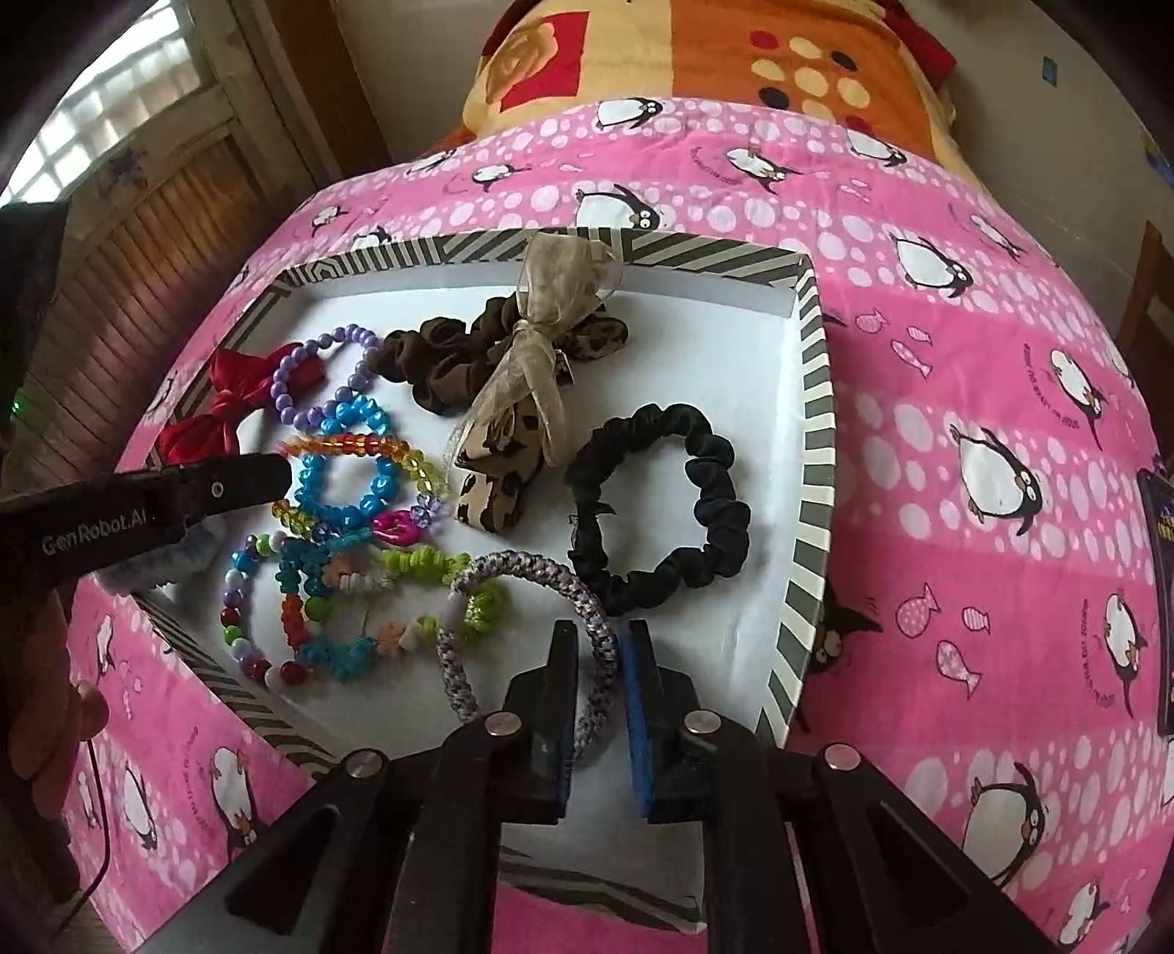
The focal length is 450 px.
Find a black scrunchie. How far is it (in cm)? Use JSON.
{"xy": [719, 511], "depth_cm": 13.1}
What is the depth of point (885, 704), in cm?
11.0
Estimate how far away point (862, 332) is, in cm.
17.1
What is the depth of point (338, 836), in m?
0.046
